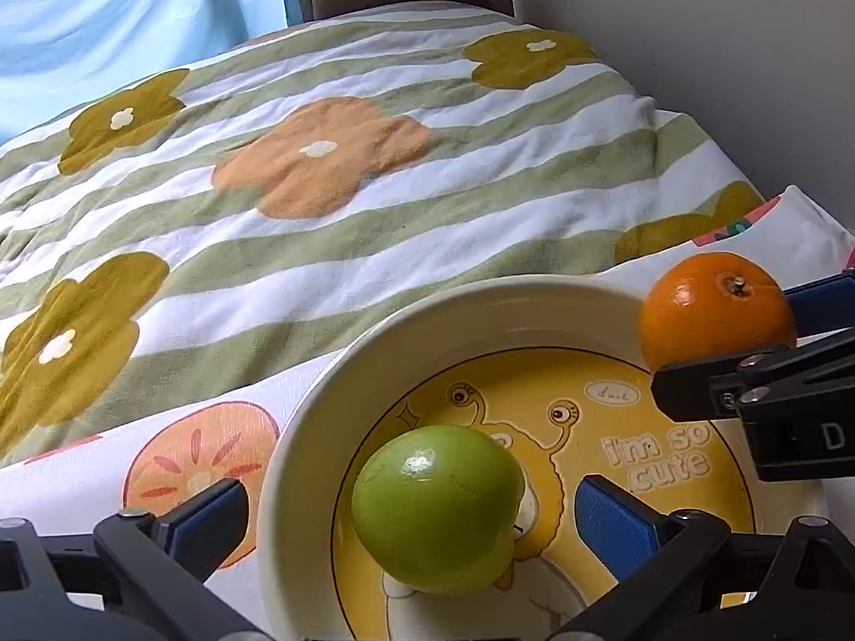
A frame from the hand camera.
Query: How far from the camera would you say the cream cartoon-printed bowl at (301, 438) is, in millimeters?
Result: 202 mm
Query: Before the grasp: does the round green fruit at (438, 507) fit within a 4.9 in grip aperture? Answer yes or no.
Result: yes
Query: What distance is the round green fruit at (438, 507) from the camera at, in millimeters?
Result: 152 mm
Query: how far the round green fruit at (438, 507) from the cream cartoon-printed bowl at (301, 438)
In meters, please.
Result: 0.070 m
